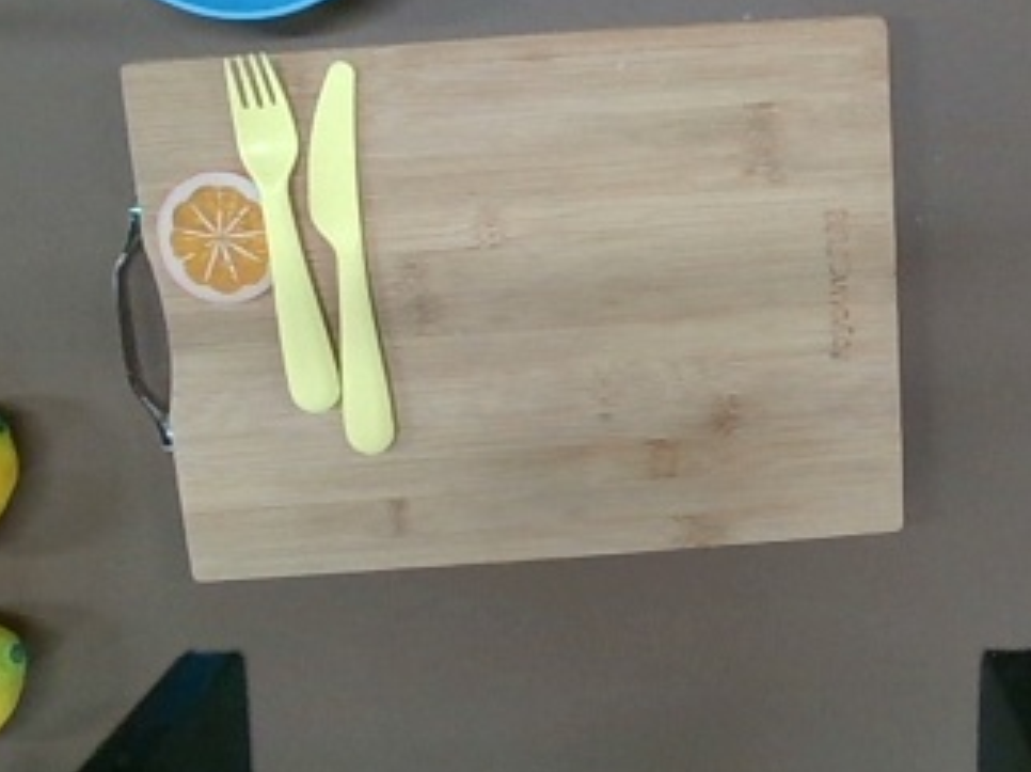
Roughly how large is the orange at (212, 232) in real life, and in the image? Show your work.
True size ≈ 5.5 cm
Edge pixels: (212, 174), (212, 299)
Size in pixels = 299 − 174 = 125 px
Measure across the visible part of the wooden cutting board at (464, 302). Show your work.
True size ≈ 32.0 cm
Edge pixels: (169, 321), (895, 275)
Size in pixels = √((895 − 169)² + (321 − 275)²) = 727 px
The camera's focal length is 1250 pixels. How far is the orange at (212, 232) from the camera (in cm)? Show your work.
Depth = focal length × true size ÷ size in pixels = 1250 × 5.5 ÷ 125 = 55.0 cm
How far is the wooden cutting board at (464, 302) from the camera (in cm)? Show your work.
Depth = focal length × true size ÷ size in pixels = 1250 × 32.0 ÷ 727 = 55.0 cm
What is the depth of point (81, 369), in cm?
56.0
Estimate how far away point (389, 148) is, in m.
0.534
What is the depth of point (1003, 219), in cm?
56.7
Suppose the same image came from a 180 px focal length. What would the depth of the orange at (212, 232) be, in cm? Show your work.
Depth = focal length × true size ÷ size in pixels = 180 × 5.5 ÷ 125 = 7.9 cm
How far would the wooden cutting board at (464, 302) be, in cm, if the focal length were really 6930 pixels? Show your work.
Depth = focal length × true size ÷ size in pixels = 6930 × 32.0 ÷ 727 = 305.0 cm
